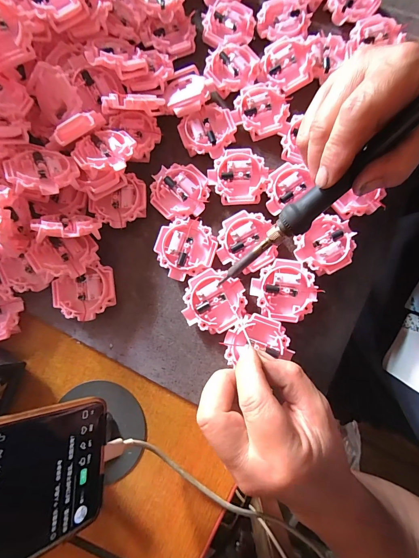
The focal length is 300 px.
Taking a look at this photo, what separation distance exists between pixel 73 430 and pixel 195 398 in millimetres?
98

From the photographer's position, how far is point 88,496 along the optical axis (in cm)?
19.3

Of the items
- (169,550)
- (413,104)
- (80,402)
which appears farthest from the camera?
(169,550)

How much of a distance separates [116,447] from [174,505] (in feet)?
0.27

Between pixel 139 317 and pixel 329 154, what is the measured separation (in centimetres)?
19.7

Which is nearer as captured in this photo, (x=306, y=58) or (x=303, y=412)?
(x=303, y=412)

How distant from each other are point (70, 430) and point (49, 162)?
206mm

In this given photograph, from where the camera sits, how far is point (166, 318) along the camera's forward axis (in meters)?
0.27

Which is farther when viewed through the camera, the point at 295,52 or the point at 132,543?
the point at 295,52

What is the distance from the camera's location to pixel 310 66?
27.8 cm

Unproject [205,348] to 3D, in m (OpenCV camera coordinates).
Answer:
(-0.003, 0.061, 0.262)

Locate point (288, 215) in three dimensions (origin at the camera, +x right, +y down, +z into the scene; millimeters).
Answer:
(54, -44, 200)

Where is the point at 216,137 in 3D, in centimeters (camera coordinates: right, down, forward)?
(0.8, -13.4, 27.8)

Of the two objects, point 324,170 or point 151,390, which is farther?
point 151,390

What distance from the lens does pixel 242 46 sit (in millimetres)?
294

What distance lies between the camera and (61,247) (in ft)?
0.84

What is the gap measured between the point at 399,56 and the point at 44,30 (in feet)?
0.93

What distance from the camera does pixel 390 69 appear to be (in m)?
0.15

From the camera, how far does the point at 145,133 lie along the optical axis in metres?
0.28

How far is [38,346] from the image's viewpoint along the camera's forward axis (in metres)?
0.28

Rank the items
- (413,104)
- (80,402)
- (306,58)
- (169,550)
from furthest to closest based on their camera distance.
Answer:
(306,58)
(169,550)
(80,402)
(413,104)

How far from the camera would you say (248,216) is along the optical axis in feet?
0.87

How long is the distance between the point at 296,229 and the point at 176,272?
0.362 feet
